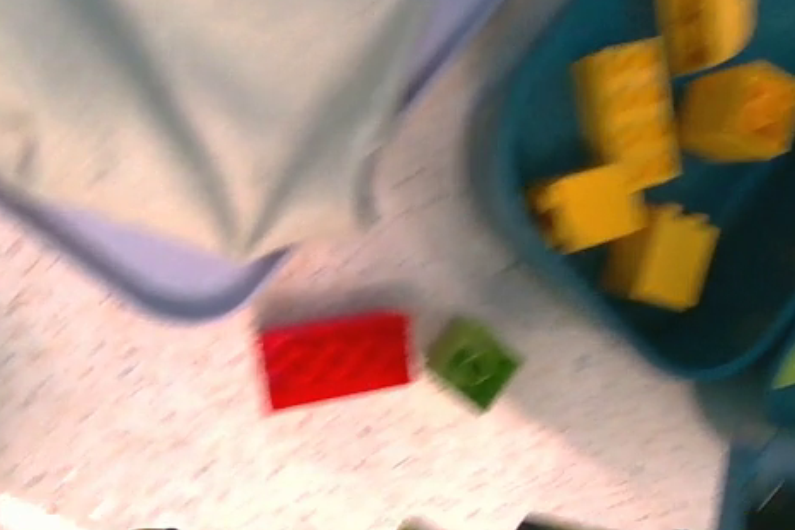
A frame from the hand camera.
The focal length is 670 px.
Plotting raw top-origin pixel (x, y) centers on a standard y-up chart, which point sits nearer the chart's top, the green brick at pixel (x=471, y=361) or the yellow brick at pixel (x=657, y=267)? Format: JSON
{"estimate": "the green brick"}
If a hook dragged the yellow brick at pixel (x=657, y=267) horizontally until it reached the nearer side edge of the picture, would it move left or right? Format: JSON
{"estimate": "right"}
Is the yellow brick at pixel (x=657, y=267) closest to the left or right edge of the photo? Format: JSON
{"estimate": "right"}
